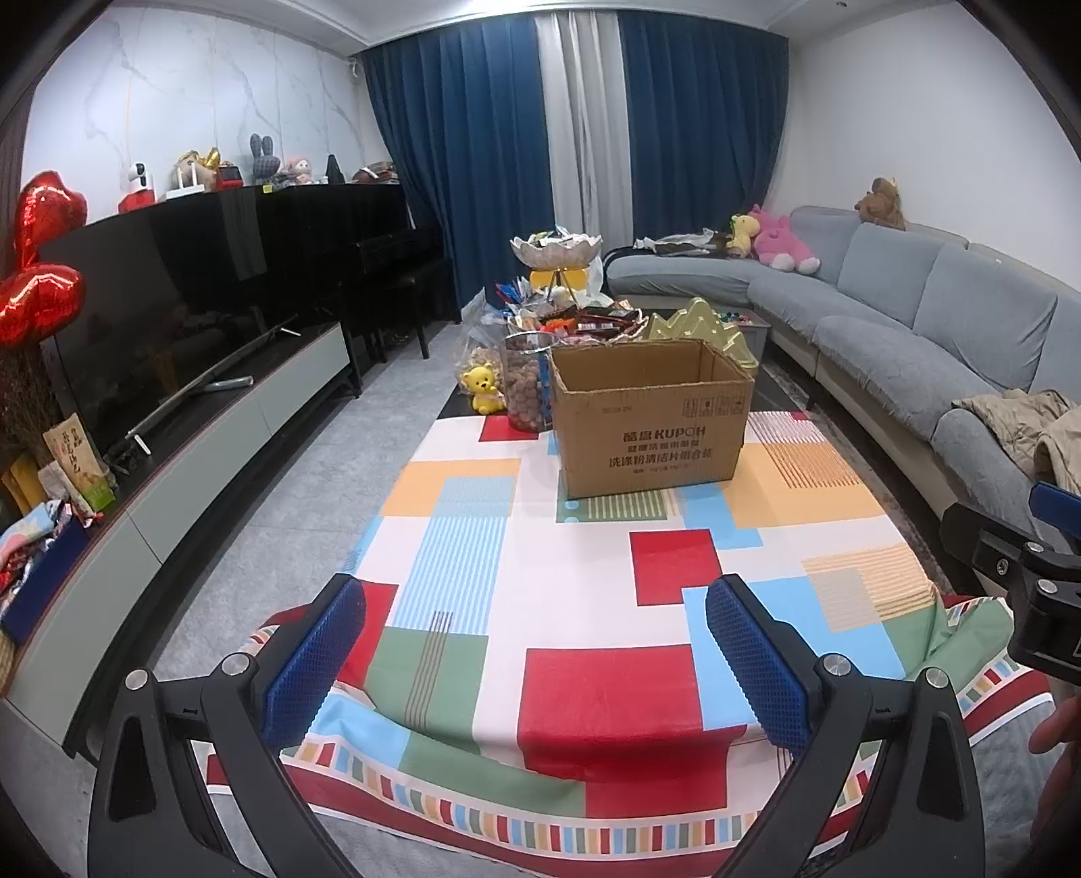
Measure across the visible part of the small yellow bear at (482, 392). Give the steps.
True span ≈ 8.5 cm
Edge pixels: (474, 368), (490, 413)
Span in the image = √((490 - 474)² + (413 - 368)²) = 48 px
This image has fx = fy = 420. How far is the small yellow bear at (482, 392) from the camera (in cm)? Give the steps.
Depth = focal length · true span / span in the image = 420 · 8.5 / 48 = 74.4 cm
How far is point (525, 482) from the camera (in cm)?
56.2
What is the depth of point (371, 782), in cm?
20.8
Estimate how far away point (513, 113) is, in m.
2.05
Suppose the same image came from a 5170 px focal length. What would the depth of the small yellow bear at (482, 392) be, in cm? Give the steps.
Depth = focal length · true span / span in the image = 5170 · 8.5 / 48 = 915.5 cm
